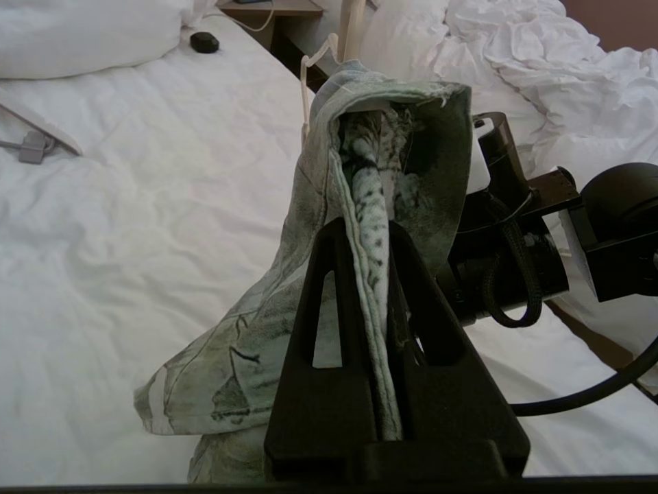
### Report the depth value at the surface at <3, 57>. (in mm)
674 mm

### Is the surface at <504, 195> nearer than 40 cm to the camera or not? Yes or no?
Yes

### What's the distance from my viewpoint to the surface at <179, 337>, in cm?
46.7 cm

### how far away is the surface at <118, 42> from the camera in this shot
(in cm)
80.0 cm

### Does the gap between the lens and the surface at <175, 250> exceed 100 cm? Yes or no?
No

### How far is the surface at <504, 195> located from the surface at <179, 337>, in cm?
35.7 cm

